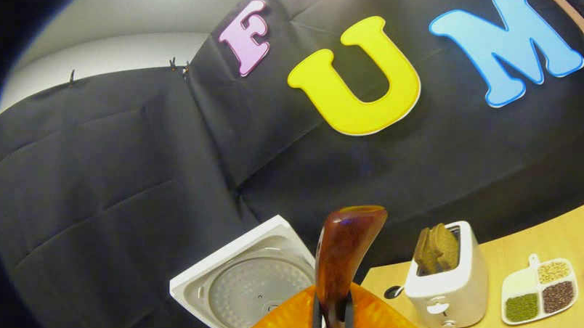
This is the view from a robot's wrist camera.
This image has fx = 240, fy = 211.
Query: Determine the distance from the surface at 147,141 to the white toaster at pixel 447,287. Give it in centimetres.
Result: 128.2 centimetres
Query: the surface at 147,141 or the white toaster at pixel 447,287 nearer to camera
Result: the white toaster at pixel 447,287
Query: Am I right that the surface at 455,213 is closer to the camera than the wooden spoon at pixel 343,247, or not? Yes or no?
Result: no
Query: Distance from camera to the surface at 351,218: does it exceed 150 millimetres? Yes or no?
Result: no
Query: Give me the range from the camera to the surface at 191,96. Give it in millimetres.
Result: 1104 millimetres
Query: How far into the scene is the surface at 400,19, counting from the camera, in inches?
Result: 18.4 inches
